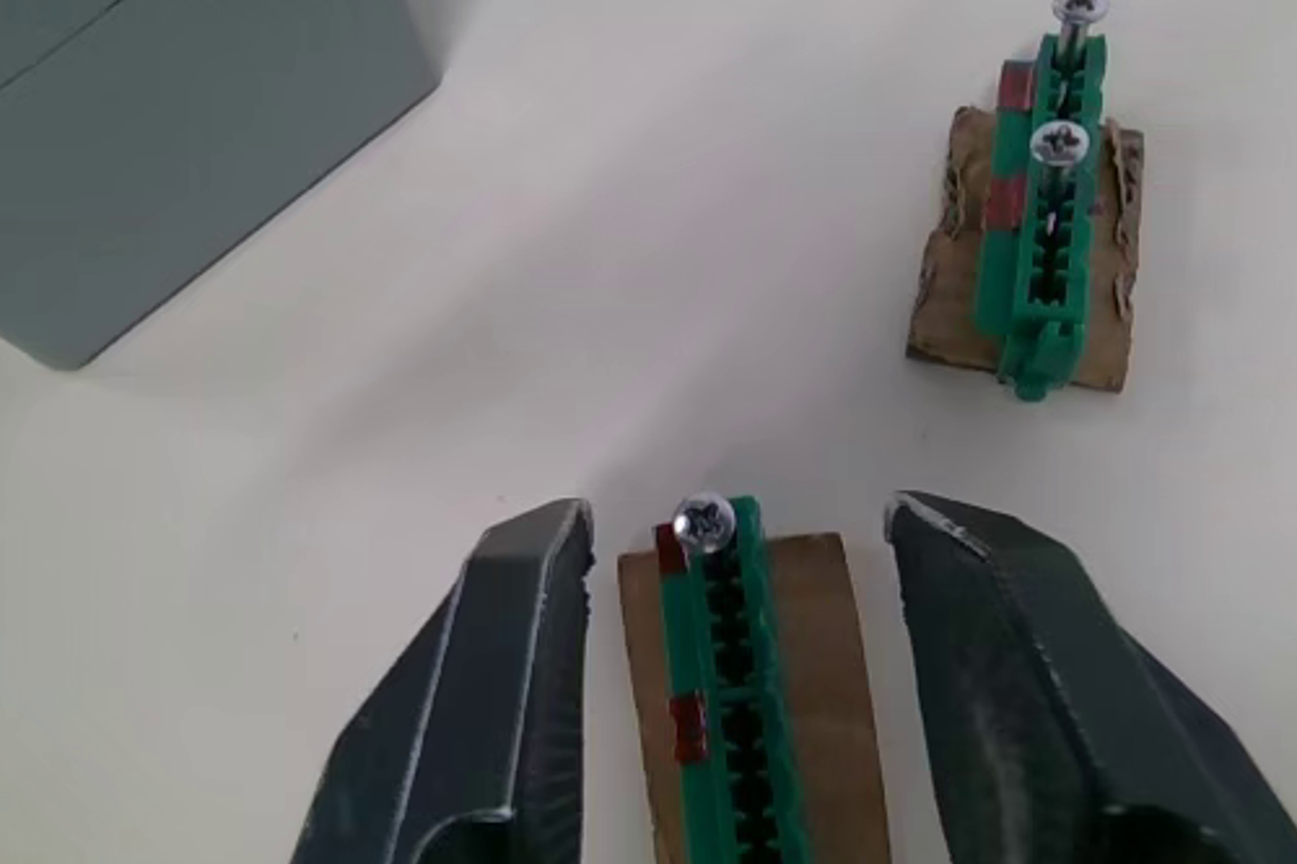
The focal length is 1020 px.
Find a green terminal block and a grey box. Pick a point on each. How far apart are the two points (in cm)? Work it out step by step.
Green terminal block: at (743, 803), depth ≈ 10.2 cm
Grey box: at (102, 58), depth ≈ 11.6 cm
Gap across the image ≈ 10.9 cm
Depth gap = 11.6 - 10.2 = 1.4 cm
Total distance = √(gap across the image² + depth gap²) = √(10.9² + 1.4²) = 11.0 cm
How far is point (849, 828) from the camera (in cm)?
10.7
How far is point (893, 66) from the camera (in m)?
0.145
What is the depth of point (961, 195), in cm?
13.3
